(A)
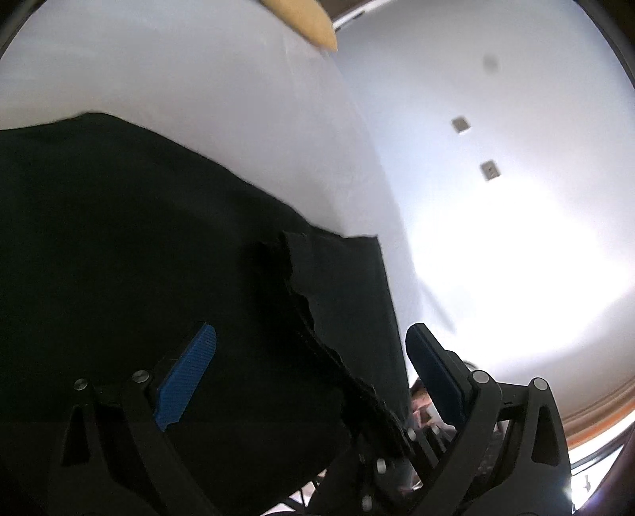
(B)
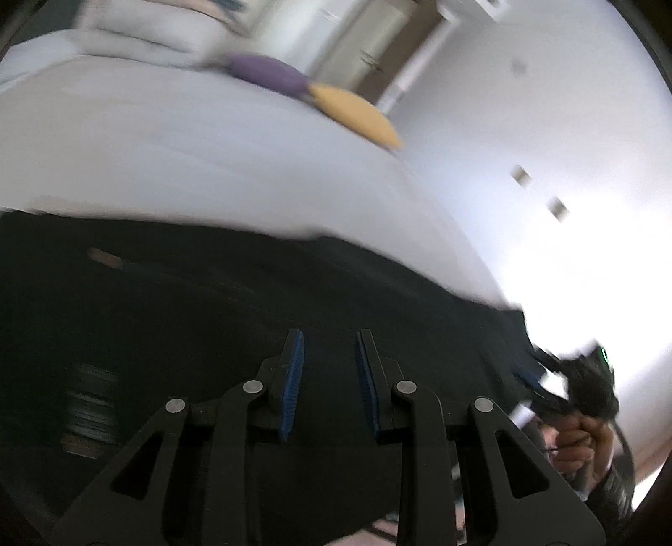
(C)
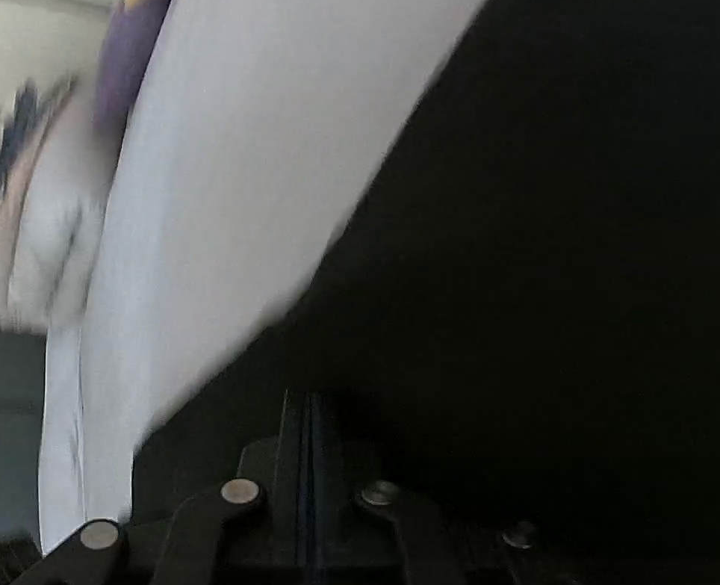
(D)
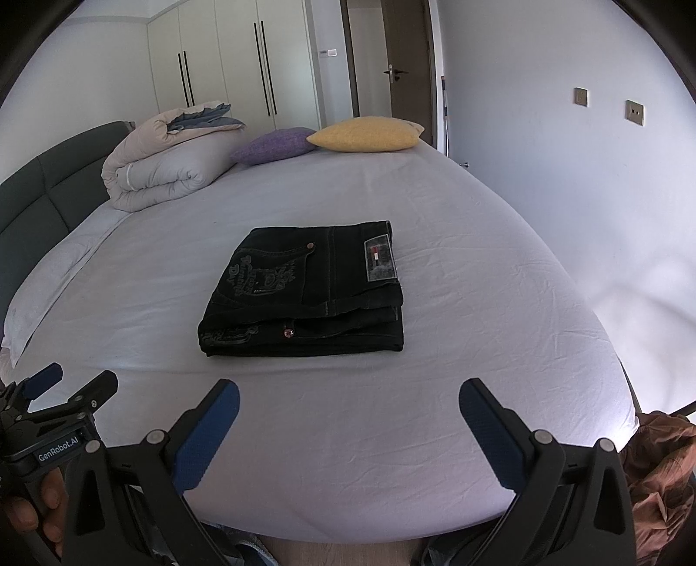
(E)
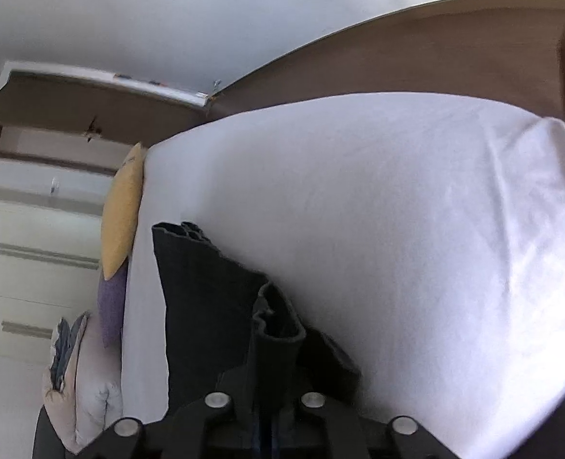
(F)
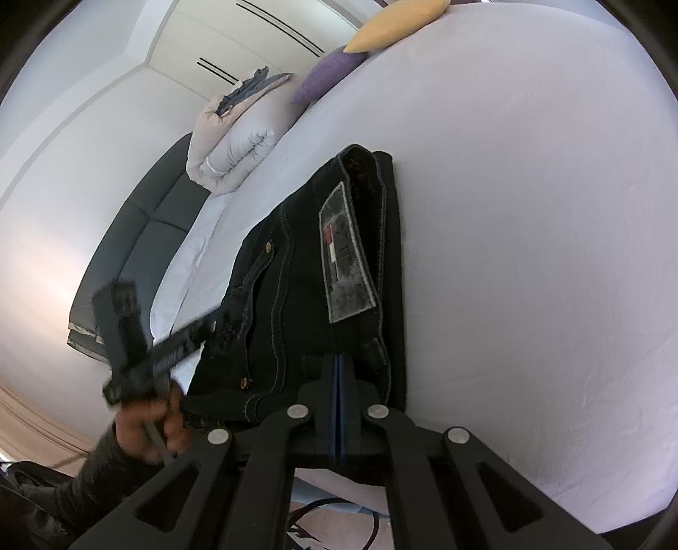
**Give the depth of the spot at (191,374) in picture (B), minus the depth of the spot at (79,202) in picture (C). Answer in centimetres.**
-85.6 cm

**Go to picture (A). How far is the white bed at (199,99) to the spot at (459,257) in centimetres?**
147.5 cm

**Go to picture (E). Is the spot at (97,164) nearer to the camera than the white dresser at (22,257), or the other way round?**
The white dresser at (22,257)

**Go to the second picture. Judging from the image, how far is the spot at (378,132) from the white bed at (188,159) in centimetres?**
95.9 cm

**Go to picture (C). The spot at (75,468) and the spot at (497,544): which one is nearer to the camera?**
The spot at (497,544)

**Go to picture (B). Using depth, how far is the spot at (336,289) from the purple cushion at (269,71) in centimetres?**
114.3 cm

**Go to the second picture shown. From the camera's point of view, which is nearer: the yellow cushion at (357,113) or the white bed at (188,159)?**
The white bed

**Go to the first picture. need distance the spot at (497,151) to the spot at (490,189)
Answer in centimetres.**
28.0 cm

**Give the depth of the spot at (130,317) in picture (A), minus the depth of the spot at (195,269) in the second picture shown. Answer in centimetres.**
-7.9 cm

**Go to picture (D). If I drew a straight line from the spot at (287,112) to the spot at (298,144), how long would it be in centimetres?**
182.5 cm

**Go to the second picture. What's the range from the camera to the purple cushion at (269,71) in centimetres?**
87.2 cm

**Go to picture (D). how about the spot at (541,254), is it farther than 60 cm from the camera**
No

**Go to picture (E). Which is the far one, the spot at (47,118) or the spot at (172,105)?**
The spot at (172,105)

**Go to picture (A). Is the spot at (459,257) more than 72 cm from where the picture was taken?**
Yes

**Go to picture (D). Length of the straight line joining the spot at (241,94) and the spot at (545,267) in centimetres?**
317.4 cm

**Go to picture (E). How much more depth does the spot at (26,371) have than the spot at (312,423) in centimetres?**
202.0 cm

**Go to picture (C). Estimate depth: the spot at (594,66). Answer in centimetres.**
9.9 cm

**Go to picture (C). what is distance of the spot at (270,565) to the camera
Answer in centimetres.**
7.2 cm

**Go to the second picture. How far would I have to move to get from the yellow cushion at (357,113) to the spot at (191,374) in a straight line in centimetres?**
117.4 cm

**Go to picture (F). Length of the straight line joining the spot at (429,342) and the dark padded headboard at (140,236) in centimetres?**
194.7 cm

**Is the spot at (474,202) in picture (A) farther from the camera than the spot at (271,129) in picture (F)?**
Yes

